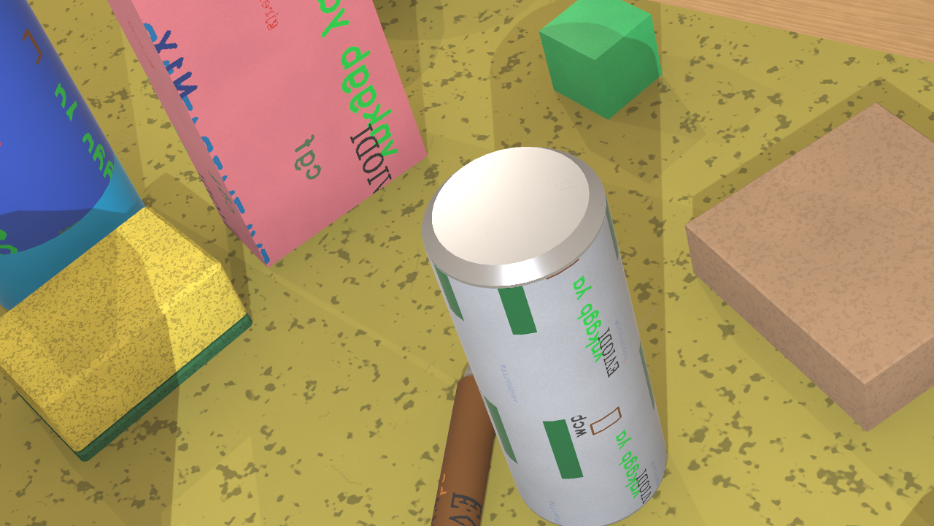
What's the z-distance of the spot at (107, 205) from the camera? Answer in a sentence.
Its depth is about 60.2 centimetres.
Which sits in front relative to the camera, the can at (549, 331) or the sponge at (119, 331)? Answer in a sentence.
The can sits closer.
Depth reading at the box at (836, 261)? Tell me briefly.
Around 50.0 centimetres.
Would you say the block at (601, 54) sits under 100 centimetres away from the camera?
yes
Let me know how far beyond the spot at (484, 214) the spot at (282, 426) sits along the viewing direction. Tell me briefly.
Just about 14.2 centimetres.
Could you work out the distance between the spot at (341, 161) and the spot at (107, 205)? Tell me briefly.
~9.9 centimetres
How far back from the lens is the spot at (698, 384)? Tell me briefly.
Around 51.5 centimetres.
